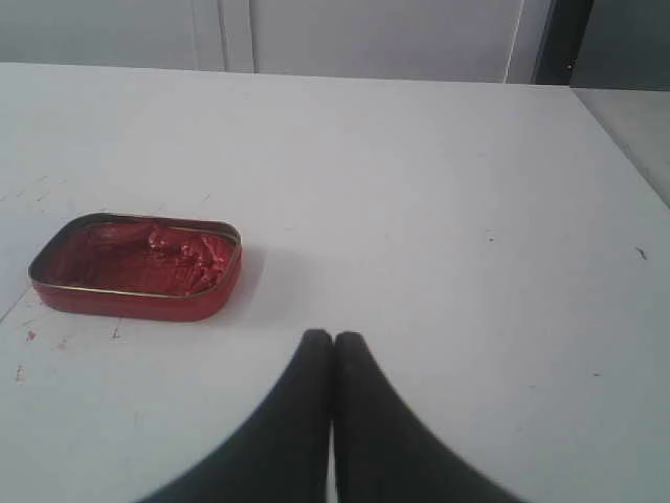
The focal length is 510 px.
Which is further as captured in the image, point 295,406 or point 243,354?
point 243,354

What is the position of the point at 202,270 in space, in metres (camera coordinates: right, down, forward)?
(-0.090, 0.027, 0.353)

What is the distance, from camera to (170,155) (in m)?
0.508

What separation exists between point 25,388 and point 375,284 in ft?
0.731

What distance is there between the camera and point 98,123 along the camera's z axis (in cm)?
56.1

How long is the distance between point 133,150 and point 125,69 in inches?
8.87

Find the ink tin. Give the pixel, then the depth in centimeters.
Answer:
(137,265), 35.9 centimeters

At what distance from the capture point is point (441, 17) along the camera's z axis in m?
0.722

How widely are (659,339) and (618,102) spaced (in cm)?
40.1

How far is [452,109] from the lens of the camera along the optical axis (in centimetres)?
59.6

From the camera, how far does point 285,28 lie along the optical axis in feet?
2.476

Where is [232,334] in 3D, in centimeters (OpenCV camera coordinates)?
(-6.4, 6.6, 32.9)

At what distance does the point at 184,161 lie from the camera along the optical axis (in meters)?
0.499

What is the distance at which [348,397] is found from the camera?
8.9cm

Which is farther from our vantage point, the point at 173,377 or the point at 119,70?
the point at 119,70

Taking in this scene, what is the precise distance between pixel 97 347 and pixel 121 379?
1.28 inches

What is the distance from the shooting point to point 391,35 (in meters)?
0.746

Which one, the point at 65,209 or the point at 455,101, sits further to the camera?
the point at 455,101
